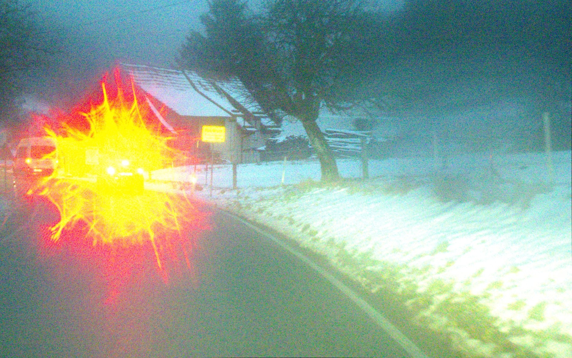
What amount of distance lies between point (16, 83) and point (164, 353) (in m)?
41.9

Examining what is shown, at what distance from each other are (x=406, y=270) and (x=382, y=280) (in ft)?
1.13

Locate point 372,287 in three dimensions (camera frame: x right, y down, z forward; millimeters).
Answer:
(1074, 1358, 12451)

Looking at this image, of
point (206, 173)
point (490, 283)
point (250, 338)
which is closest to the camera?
point (250, 338)

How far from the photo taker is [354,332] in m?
9.37

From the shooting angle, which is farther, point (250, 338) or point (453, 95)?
point (453, 95)

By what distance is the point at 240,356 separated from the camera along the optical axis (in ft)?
26.5

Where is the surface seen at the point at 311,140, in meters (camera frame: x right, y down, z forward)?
(0.80, -1.02, 29.96)

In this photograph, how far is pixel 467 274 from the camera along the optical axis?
410 inches

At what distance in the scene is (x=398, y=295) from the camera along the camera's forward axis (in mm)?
11171

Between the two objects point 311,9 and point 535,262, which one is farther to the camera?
point 311,9

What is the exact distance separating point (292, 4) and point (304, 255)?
1182 centimetres

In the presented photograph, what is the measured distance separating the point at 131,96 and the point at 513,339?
7020 centimetres

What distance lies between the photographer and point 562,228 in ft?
34.4

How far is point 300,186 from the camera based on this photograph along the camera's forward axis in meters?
34.0

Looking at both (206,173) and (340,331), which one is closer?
(340,331)

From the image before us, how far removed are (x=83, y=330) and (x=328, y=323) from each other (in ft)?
7.57

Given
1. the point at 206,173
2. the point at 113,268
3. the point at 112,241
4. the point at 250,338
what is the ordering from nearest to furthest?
the point at 250,338
the point at 113,268
the point at 112,241
the point at 206,173

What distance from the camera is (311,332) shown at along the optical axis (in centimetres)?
928

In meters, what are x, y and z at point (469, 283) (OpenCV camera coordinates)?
(1.80, 1.04, 9.95)

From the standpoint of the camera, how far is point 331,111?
94.1ft

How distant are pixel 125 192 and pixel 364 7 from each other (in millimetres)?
17873

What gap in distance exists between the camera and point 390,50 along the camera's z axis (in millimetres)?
28327
